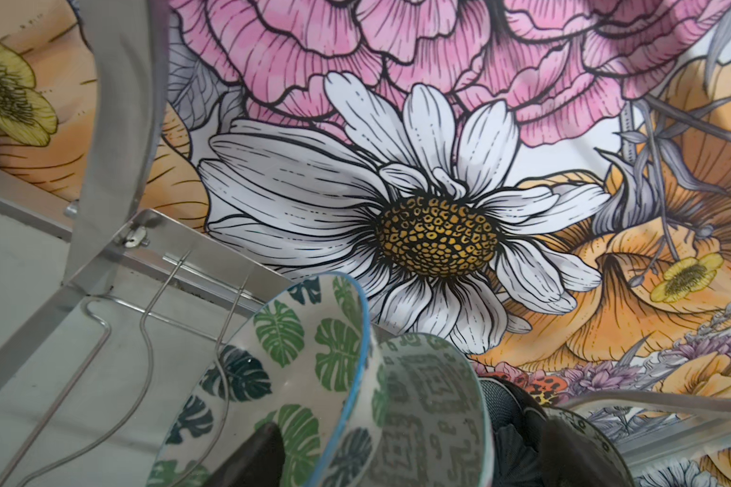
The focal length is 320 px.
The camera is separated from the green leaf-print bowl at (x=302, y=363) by 19 centimeters.
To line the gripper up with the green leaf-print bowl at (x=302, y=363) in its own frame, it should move 6 centimeters to the left and 5 centimeters down.
